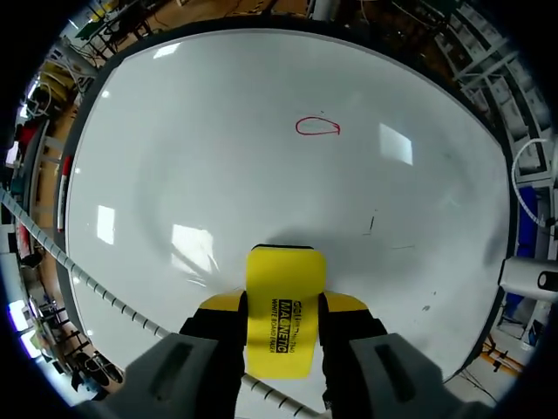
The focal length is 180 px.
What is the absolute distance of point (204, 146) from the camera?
0.149 m

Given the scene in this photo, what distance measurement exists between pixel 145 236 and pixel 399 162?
26.7 centimetres

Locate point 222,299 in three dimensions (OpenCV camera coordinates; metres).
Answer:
(-0.032, 0.045, 0.085)

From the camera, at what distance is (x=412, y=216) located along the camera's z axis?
0.153 metres

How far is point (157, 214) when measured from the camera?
14.7 cm

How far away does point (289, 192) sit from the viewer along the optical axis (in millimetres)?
150

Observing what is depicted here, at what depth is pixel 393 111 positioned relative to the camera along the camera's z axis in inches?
6.10

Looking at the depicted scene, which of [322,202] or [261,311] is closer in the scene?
[261,311]

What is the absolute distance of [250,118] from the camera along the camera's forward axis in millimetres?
151

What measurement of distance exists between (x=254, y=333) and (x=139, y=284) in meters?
0.148

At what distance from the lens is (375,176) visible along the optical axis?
15.2 centimetres

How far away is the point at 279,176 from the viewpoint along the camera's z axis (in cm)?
15.0

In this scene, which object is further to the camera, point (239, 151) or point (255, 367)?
point (239, 151)

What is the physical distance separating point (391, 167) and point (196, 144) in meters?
0.187

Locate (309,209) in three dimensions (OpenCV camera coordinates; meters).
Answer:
(0.021, -0.004, 0.150)

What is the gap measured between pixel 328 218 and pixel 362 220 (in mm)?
32

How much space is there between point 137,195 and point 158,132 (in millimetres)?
71

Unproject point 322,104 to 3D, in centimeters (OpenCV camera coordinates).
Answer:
(3.8, -10.6, 15.3)

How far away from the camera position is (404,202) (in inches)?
6.01

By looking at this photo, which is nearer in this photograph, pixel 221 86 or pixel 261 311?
pixel 261 311

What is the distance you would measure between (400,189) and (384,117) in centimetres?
7.9
